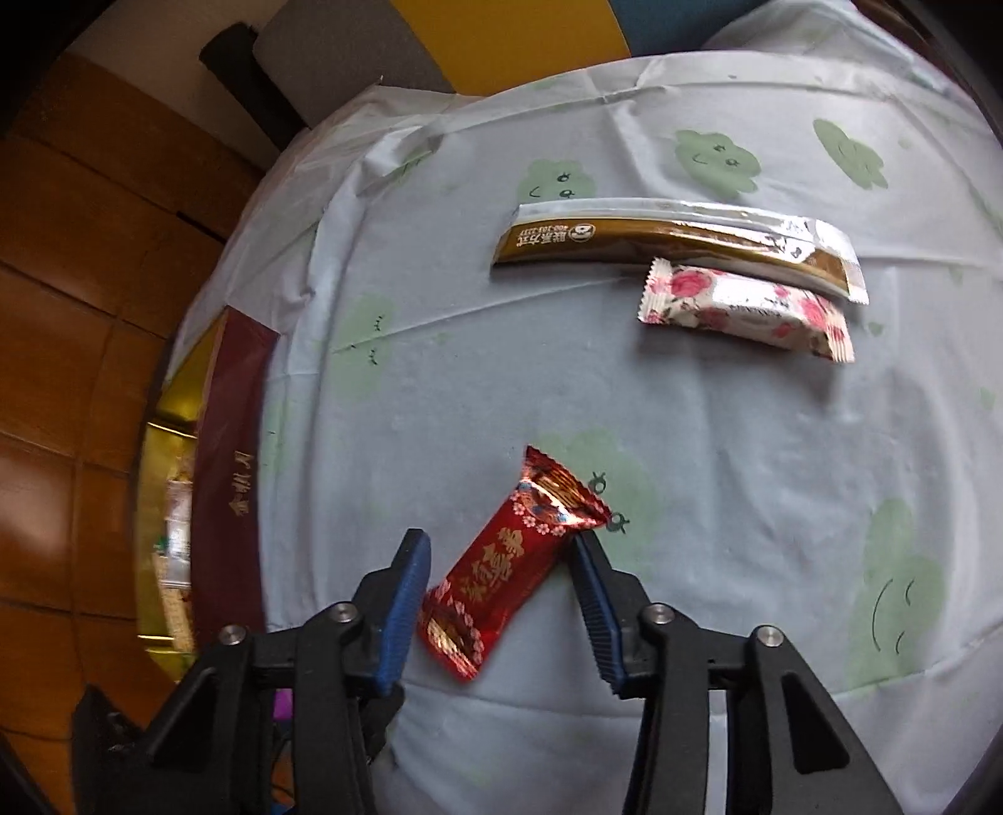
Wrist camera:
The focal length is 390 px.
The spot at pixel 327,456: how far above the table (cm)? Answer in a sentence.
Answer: It's 0.0 cm up.
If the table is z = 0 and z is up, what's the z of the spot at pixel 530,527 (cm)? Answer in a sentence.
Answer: Its height is 1.7 cm.
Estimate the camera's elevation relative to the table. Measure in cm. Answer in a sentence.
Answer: The camera is at 13.1 cm.
